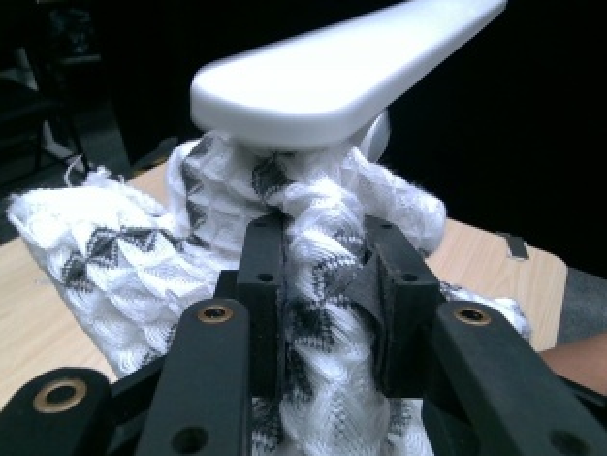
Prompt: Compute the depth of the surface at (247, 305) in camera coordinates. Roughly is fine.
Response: 0.07 m

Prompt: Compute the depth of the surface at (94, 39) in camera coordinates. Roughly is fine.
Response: 1.95 m

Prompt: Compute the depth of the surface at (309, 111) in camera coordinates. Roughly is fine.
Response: 0.09 m

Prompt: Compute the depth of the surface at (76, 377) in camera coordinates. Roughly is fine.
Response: 0.06 m

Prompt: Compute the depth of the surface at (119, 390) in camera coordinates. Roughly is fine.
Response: 0.06 m

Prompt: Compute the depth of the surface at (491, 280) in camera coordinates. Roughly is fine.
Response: 0.51 m

